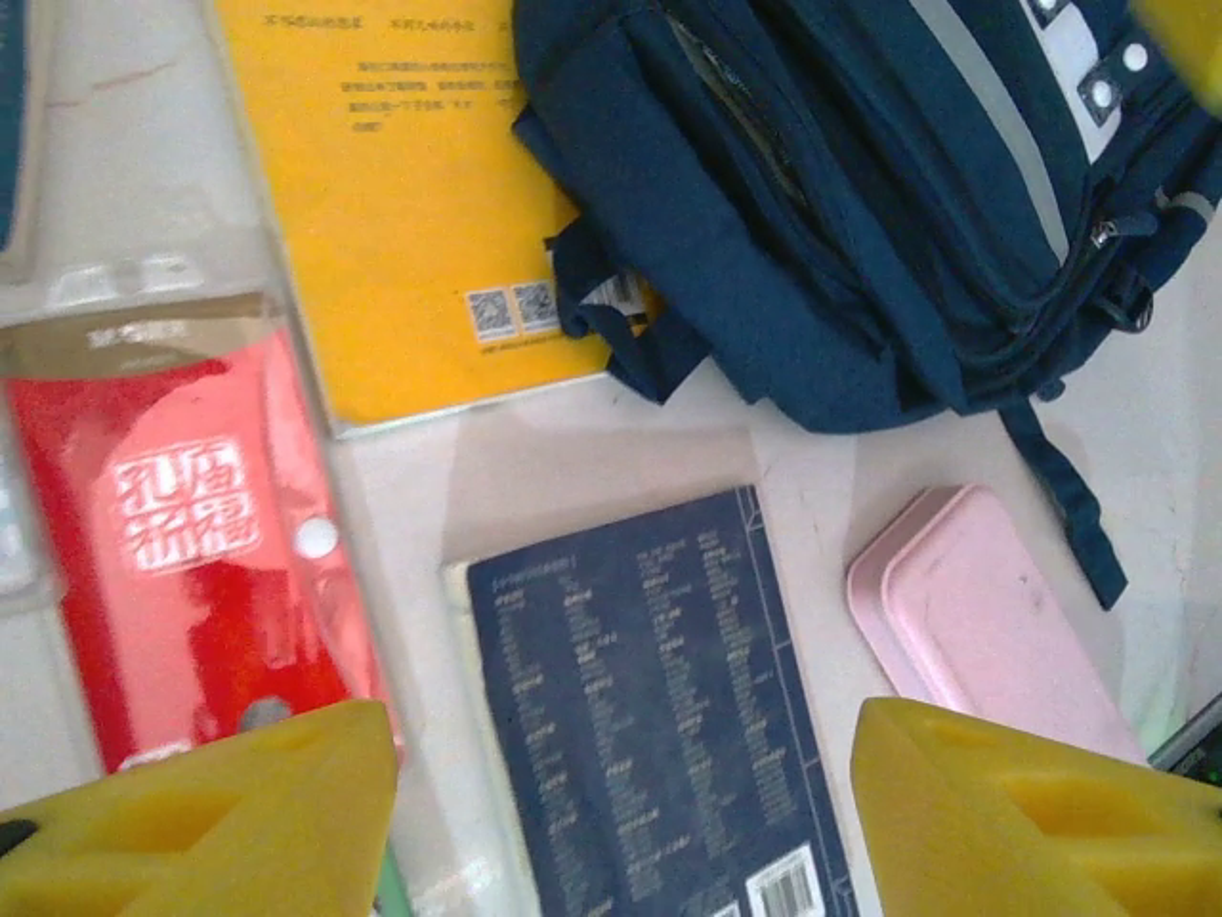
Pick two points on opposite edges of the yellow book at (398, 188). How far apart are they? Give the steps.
Physical span ≈ 9.2 cm
Edge pixels: (279, 223), (526, 151)
Apparent span = √((526 - 279)² + (223 - 151)²) = 257 px
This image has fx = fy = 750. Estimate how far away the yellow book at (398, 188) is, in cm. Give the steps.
Distance = focal length × physical span / apparent span = 750 × 9.2 / 257 = 26.8 cm
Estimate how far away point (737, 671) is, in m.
0.292
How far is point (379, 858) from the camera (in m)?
0.090
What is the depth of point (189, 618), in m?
0.218
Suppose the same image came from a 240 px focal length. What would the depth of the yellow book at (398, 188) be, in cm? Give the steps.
Distance = focal length × physical span / apparent span = 240 × 9.2 / 257 = 8.6 cm
